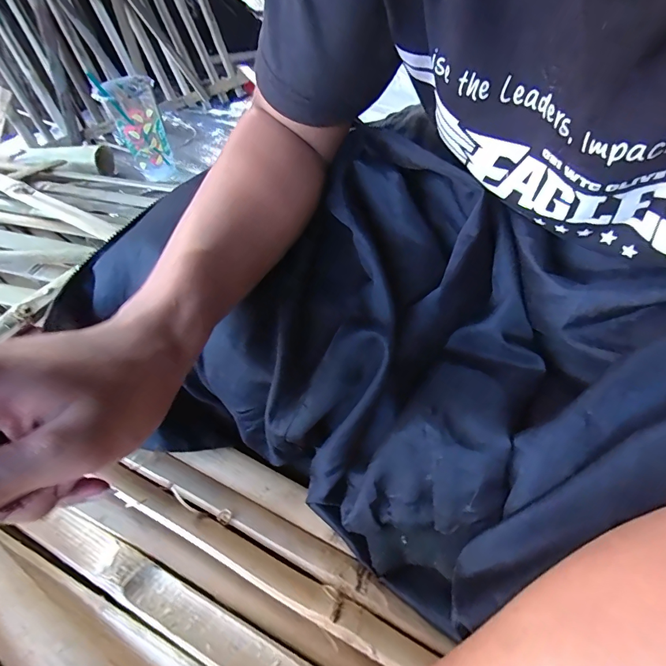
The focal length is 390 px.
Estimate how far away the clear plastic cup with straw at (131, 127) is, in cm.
68.4
